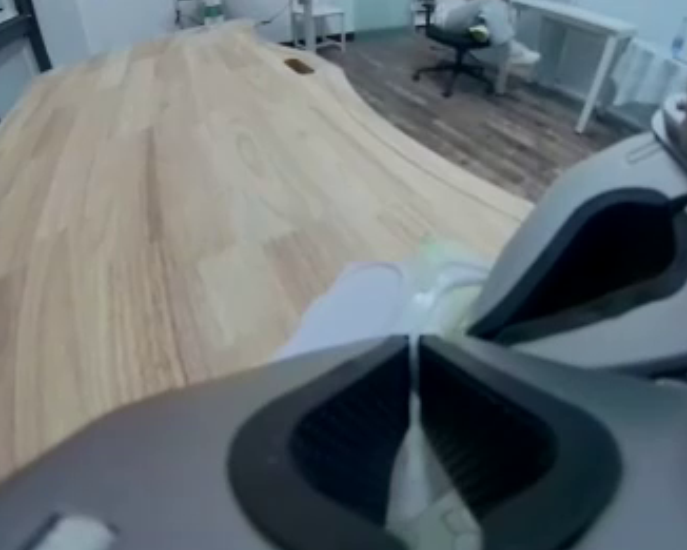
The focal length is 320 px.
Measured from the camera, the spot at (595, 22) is 3.7 ft away.
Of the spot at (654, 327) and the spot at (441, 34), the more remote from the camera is the spot at (441, 34).
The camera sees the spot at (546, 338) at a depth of 0.3 ft.
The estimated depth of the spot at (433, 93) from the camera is 6.9 ft.
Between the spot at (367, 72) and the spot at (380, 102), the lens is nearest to the spot at (380, 102).
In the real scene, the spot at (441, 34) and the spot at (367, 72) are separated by 2.7 ft, point to point.
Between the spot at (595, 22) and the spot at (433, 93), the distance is 4.3 ft.
